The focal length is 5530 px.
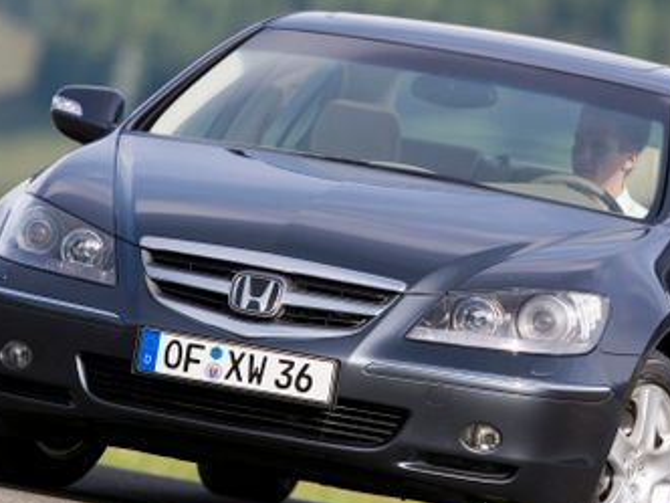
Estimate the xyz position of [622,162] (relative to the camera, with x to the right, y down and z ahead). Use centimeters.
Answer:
(95, -29, 1826)

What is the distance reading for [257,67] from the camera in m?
19.3

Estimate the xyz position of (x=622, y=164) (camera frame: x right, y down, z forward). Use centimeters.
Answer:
(95, -29, 1825)

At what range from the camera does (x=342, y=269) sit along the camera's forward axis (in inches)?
619

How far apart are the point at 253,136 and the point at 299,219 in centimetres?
240

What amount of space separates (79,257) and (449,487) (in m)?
1.31

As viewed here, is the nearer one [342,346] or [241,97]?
[342,346]

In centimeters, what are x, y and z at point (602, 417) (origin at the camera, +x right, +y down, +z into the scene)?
(77, 48, 1598)

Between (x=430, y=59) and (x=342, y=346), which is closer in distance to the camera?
(x=342, y=346)

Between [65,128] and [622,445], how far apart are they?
2.79 meters

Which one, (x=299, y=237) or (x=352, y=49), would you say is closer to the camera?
(x=299, y=237)

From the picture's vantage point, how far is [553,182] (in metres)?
18.0

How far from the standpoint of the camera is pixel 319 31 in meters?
19.7

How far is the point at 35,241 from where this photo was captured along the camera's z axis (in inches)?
648

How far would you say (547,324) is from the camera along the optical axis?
1588 centimetres

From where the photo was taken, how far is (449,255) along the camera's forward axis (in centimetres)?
1601

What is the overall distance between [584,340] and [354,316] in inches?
28.6

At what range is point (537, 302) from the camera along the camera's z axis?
626 inches

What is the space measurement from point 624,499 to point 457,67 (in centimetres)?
261

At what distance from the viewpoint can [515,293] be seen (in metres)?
15.9

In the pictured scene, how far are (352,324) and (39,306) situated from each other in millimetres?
1061
